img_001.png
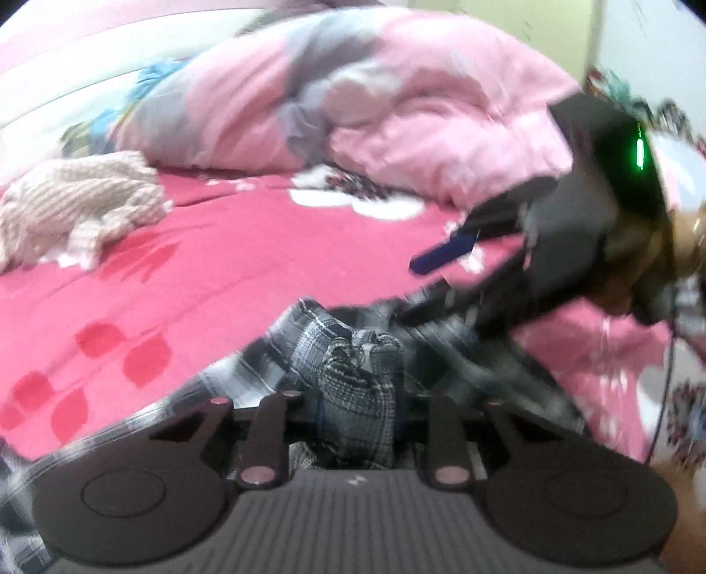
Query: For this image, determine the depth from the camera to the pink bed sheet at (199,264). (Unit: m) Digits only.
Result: 0.316
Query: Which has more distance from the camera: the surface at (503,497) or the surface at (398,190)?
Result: surface at (398,190)
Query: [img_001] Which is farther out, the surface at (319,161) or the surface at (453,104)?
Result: surface at (319,161)
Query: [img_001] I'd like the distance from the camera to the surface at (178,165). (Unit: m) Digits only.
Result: 0.474
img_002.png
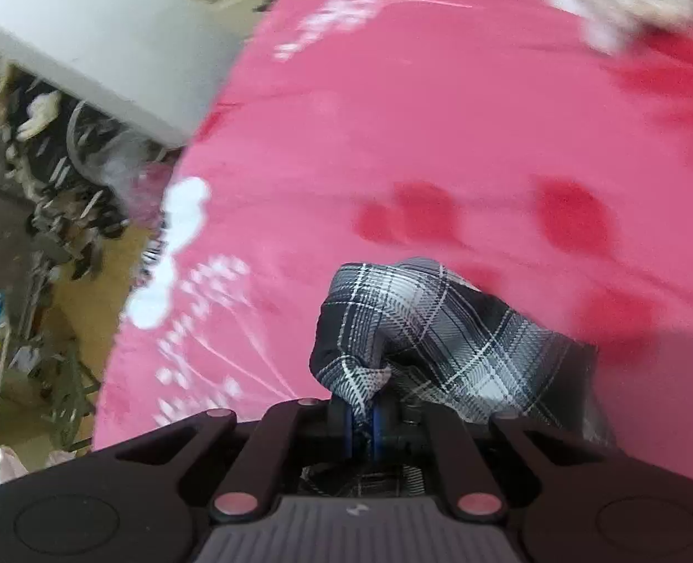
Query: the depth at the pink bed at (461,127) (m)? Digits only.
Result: 0.267
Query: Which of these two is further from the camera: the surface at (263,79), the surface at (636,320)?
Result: surface at (263,79)
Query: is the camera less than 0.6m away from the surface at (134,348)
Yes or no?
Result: yes
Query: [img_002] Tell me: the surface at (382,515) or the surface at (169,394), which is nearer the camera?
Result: surface at (382,515)
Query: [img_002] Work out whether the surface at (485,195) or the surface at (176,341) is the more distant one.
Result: surface at (176,341)
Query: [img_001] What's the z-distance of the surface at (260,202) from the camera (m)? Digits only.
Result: 0.410
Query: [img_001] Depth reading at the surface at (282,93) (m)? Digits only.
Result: 0.377
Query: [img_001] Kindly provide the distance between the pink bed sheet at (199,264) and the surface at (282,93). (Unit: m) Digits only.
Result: 0.258
